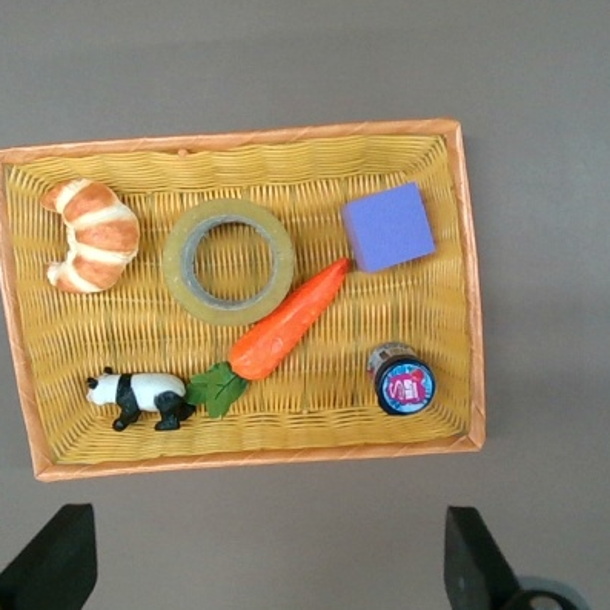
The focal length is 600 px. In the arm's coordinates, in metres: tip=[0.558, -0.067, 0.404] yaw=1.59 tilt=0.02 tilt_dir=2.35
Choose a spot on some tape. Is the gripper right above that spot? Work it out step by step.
Tape: pixel (212, 214)
Where the gripper would land: (290, 355)
Gap right in the image ~ -0.062 m
Gap up in the image ~ 0.126 m
Image right, in the arm's axes = (cos(yaw), sin(yaw)) = (cos(1.59), sin(1.59)) = (-0.019, 1.000)
Image up, in the arm's axes = (-sin(yaw), cos(yaw)) = (-1.000, -0.019)
Move = gap right * image right + gap up * image up = -0.062 * (-0.019, 1.000) + 0.126 * (-1.000, -0.019) = (-0.125, -0.064) m
Goal = tip + move = (0.558, -0.067) + (-0.125, -0.064) = (0.433, -0.131) m
Length of the move = sqrt((-0.125)**2 + (-0.064)**2) = 0.140 m
Lined up (within 0.02 m)? 0.140 >= 0.02, so no
